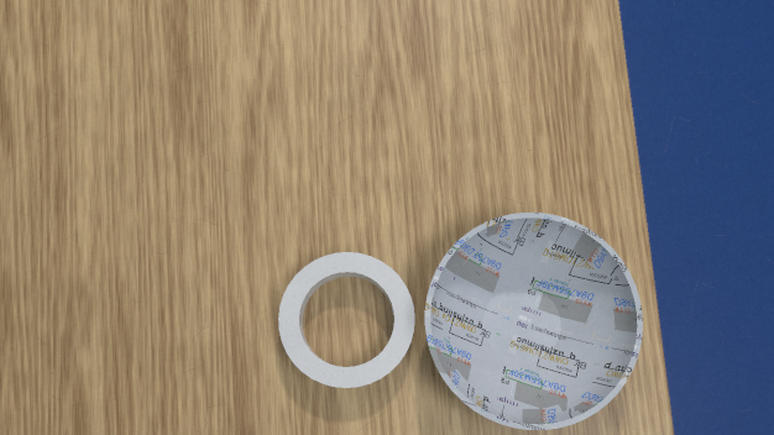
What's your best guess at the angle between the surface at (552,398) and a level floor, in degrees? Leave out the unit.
44

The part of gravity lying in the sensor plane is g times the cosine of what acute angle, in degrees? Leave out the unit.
77

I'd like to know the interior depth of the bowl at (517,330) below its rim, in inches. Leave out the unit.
1.9

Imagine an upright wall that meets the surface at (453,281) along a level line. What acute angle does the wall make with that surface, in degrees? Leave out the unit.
42

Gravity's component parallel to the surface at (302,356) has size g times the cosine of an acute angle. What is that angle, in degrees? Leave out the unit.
89

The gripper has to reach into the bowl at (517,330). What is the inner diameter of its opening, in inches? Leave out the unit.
6.2

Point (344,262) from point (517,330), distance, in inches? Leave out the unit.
6.1

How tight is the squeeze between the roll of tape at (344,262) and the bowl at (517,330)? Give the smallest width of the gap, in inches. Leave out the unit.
0.7

